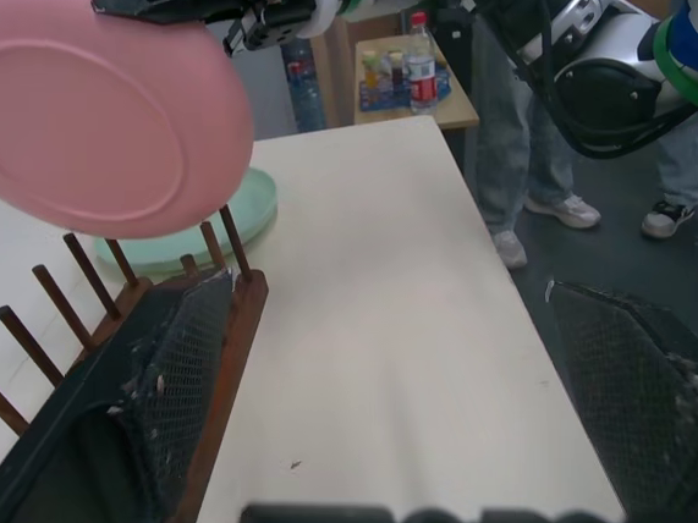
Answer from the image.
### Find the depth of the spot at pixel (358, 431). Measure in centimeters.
Approximately 28.4 centimeters

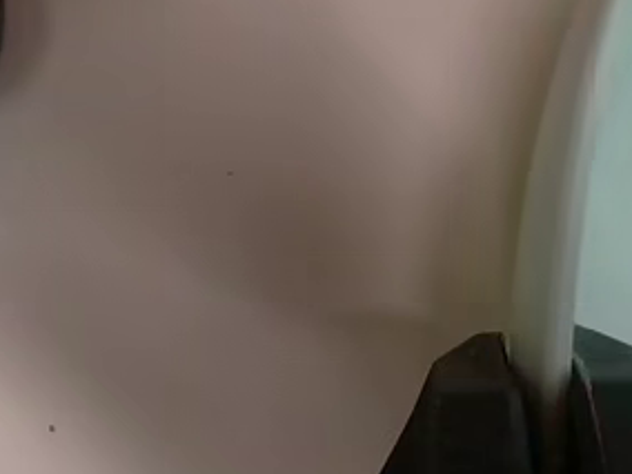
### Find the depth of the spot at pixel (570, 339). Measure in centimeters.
Approximately 7.7 centimeters

